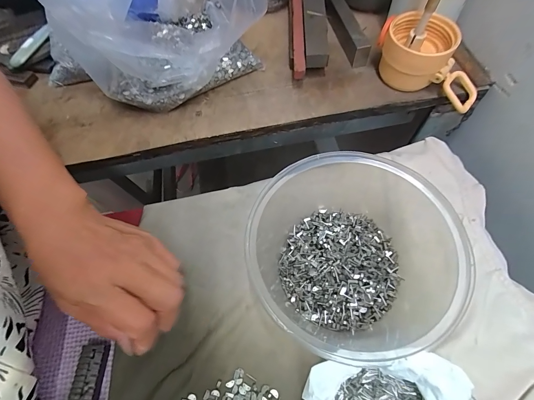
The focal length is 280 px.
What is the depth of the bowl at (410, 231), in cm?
22.9
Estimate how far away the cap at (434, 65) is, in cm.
28.4
